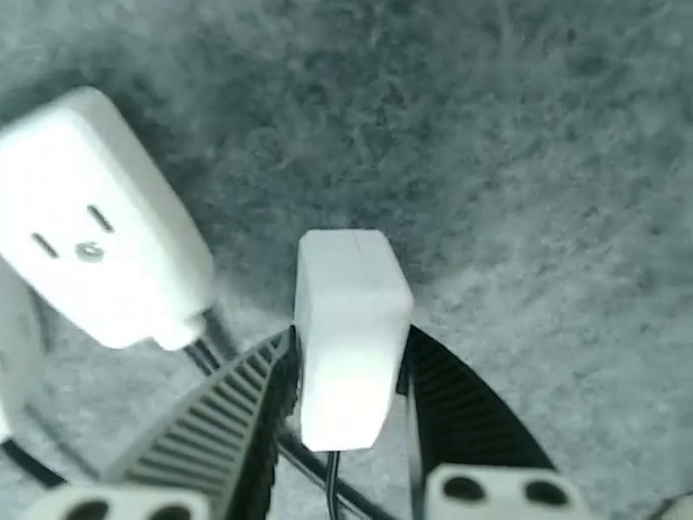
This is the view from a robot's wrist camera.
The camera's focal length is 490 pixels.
Tell me how far into the scene point (x=113, y=254) sits, measured from the camera. Roughly is fine.
=> ~10 cm
Tell me how far into the scene the white plug at pixel (x=349, y=294) sits, measured from the camera. Roughly is fine.
=> ~10 cm
Tell me how far into the scene point (x=497, y=59) sits, measured from the camera. Roughly is fine.
=> ~11 cm
Tell me how far into the scene point (x=95, y=470) sits, measured from the camera. Roughly is fine.
=> ~15 cm
Tell me how far into the scene the white socket block at pixel (x=99, y=239) sits, measured from the camera. Roughly is fine.
=> ~9 cm
Tell me how far into the scene point (x=227, y=129) sits, measured from the camera. Roughly is fine.
=> ~11 cm
